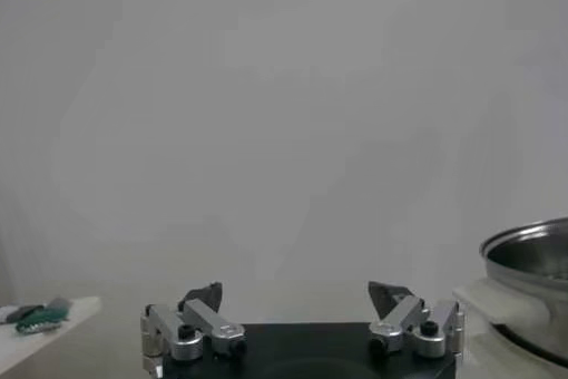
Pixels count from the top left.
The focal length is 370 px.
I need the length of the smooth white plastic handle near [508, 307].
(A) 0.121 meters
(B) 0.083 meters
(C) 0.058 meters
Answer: B
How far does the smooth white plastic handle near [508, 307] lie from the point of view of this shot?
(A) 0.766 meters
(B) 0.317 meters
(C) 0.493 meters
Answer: B
